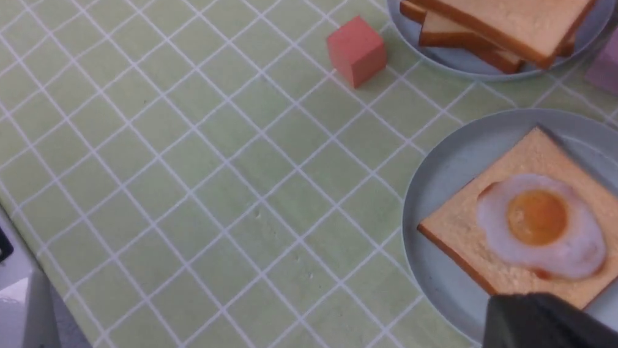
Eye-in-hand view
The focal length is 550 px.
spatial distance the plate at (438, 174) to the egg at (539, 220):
8.1 cm
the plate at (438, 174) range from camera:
43.0 cm
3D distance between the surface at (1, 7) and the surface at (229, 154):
31.9 cm
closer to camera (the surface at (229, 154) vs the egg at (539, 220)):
the egg at (539, 220)
